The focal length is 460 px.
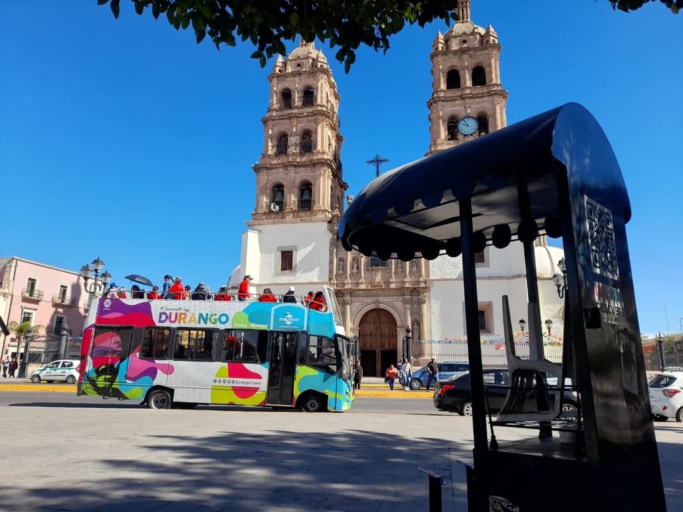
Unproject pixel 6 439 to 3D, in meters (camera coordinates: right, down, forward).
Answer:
(-4.94, 2.70, 6.79)

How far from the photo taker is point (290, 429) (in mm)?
8539

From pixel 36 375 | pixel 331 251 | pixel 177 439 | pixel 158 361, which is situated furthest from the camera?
pixel 331 251

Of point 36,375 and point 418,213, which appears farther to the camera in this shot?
point 36,375

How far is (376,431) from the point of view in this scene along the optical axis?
870cm

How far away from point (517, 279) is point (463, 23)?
21.2 m

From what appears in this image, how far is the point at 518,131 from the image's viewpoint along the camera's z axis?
303cm

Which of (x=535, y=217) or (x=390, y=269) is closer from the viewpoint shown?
(x=535, y=217)

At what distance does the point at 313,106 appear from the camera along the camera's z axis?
112ft

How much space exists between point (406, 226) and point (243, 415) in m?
8.63

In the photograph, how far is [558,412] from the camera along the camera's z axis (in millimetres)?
3195

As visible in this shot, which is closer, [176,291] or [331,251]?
[176,291]

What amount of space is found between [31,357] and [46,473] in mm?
32617

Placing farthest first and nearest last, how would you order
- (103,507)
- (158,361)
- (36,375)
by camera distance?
(36,375) > (158,361) > (103,507)

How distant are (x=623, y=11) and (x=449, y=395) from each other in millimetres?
10601

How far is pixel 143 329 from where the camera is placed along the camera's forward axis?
13.2 metres

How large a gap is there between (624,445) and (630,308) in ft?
3.09

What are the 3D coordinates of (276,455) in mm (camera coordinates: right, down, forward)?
(-845, 2596, 5988)

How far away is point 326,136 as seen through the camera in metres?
33.9

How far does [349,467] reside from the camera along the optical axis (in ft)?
17.8

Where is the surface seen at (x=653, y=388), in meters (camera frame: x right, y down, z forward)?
(8.55, 3.63, 12.64)

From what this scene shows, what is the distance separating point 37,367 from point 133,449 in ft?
100.0

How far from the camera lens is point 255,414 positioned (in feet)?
39.0
